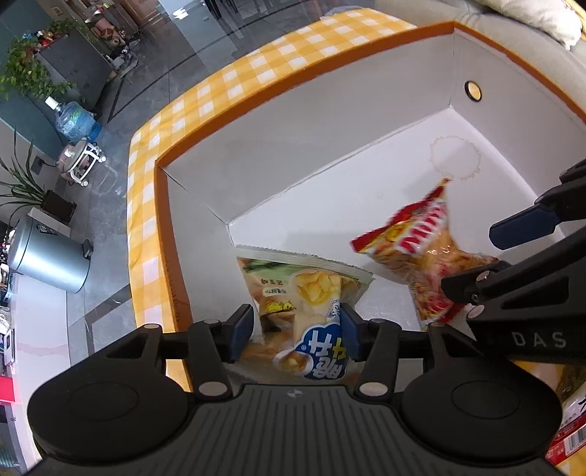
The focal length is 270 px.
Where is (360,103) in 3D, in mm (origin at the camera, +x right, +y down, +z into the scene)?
(58, -123, 212)

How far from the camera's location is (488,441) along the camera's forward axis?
0.112 ft

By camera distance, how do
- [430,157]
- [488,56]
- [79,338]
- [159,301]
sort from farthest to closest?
[79,338] → [159,301] → [430,157] → [488,56]

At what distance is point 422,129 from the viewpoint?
0.248m

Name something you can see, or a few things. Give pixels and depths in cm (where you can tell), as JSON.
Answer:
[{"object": "grey bin", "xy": [48, 253]}, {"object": "pale potato-chip bag", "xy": [303, 303], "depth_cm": 12.7}]

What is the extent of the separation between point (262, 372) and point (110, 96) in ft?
9.814

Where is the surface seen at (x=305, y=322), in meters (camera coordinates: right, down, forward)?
(0.005, 0.036, 0.123)

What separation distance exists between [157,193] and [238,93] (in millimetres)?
291

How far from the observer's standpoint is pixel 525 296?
57 mm

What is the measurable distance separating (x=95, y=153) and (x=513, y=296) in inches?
75.45

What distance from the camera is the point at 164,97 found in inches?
55.10

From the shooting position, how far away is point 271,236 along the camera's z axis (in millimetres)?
256

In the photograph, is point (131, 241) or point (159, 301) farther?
point (131, 241)

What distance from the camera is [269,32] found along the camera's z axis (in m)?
1.367

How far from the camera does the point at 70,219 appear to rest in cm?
125.3

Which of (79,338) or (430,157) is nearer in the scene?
(430,157)

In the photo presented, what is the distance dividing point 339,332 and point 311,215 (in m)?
0.144

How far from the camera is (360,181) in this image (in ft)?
0.815
